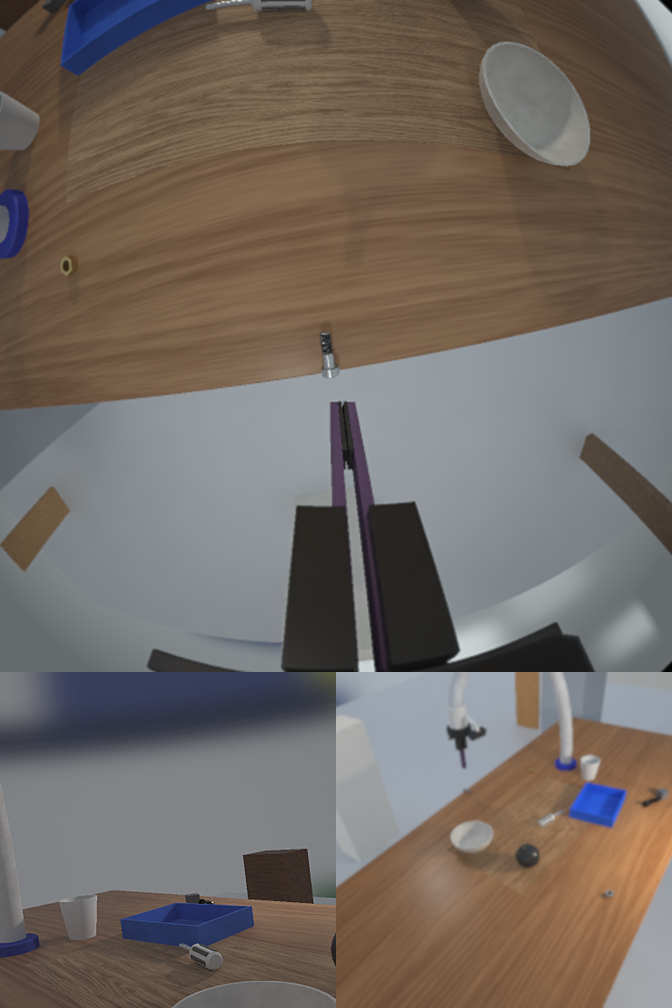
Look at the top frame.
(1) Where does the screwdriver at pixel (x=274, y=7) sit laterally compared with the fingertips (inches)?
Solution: Left 2.2 in.
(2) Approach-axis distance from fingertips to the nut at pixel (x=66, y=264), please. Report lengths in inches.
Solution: 4.1 in.
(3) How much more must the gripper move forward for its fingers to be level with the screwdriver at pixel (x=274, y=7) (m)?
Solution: 0.097 m.
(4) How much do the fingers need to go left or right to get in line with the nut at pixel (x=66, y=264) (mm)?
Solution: Left 284 mm.
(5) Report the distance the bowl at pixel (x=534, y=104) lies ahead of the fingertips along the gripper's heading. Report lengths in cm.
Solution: 11.0 cm.
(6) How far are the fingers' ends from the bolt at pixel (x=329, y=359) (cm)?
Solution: 9.9 cm.
